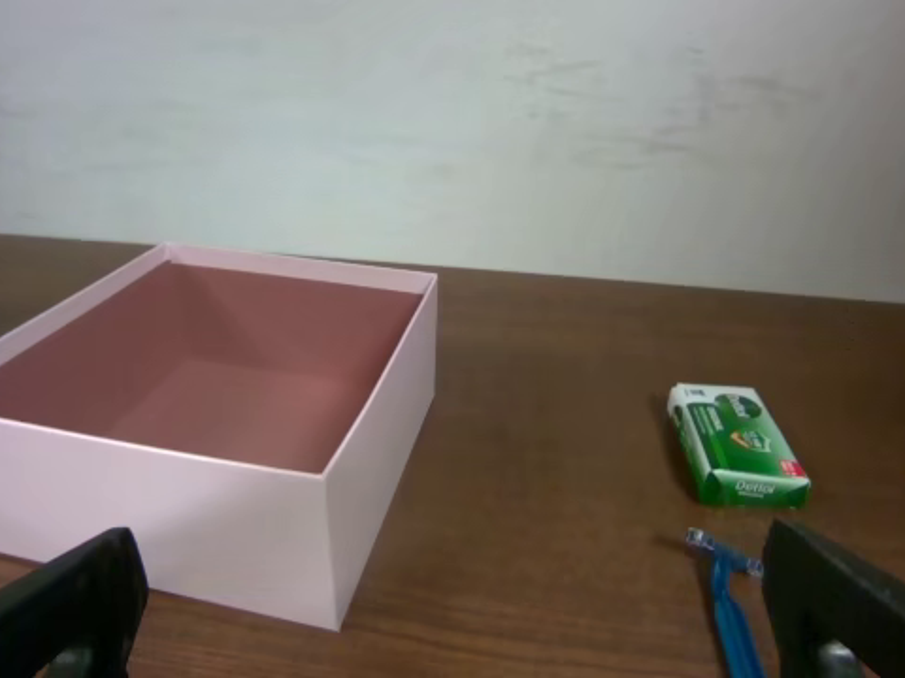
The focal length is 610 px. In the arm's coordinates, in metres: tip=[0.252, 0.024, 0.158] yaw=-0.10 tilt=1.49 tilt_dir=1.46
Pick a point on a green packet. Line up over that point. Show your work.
Green packet: at (747, 469)
Going straight down, the gripper lands: below the picture
Gap right in the picture ≈ 0.175 m
Gap up in the picture ≈ 0.191 m
Picture right, in the arm's axes = (cos(yaw), sin(yaw)) = (cos(-0.10), sin(-0.10)) = (0.995, -0.100)
Picture up, in the arm's axes = (-sin(yaw), cos(yaw)) = (0.100, 0.995)
Move = gap right · picture right + gap up · picture up = 0.175 · (0.995, -0.100) + 0.191 · (0.100, 0.995) = (0.193, 0.173) m
Target = tip + move = (0.252, 0.024) + (0.193, 0.173) = (0.445, 0.197) m
Distance to move = √(0.193² + 0.173²) = 0.259 m
Already lined up (within 0.02 m)? 0.259 ≥ 0.02, so no
